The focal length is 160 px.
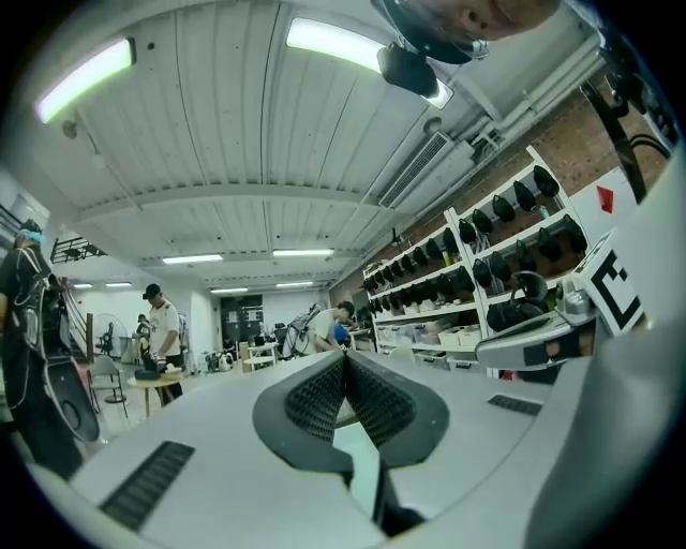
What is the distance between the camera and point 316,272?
4.862 metres

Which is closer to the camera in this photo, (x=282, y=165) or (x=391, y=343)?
(x=282, y=165)

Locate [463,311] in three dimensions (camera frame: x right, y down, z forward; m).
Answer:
(1.762, 0.559, 1.950)

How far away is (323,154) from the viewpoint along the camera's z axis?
1663 millimetres

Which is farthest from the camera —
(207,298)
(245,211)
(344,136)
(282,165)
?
(207,298)

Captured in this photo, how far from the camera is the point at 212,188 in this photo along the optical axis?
1606mm

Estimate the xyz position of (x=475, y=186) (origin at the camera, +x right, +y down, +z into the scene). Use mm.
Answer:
(1820, -1169, 1644)

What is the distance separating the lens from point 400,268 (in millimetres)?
2268

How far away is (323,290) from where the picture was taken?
5.297m

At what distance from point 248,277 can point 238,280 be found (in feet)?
1.005

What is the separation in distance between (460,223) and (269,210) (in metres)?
2.621

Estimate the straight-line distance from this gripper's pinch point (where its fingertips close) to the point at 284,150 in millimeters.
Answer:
2091

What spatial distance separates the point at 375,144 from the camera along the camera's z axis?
1599mm

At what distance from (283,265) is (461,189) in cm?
434.5

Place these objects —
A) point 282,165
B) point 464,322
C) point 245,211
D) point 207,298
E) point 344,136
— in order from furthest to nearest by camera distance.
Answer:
point 207,298 → point 245,211 → point 464,322 → point 282,165 → point 344,136

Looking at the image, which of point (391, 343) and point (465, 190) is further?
point (391, 343)

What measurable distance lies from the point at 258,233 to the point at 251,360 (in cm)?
233.5

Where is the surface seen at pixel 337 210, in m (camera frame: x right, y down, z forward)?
(-0.058, -1.110, 2.782)

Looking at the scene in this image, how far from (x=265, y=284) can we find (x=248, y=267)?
72.2 centimetres

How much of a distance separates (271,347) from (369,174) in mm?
3920

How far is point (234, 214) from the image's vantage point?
90.18 inches

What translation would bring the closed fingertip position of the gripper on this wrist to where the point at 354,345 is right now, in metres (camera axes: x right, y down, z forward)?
(0.358, 1.879, 3.911)

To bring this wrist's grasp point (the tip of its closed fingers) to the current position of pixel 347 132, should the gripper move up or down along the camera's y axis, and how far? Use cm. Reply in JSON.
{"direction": "up", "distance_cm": 157.4}

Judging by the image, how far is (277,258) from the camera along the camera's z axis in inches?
149.79

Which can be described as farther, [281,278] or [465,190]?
[281,278]

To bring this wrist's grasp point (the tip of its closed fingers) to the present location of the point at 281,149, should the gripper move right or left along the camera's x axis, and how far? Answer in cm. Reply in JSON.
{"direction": "left", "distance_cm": 66.2}

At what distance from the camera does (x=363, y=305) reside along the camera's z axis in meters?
4.168
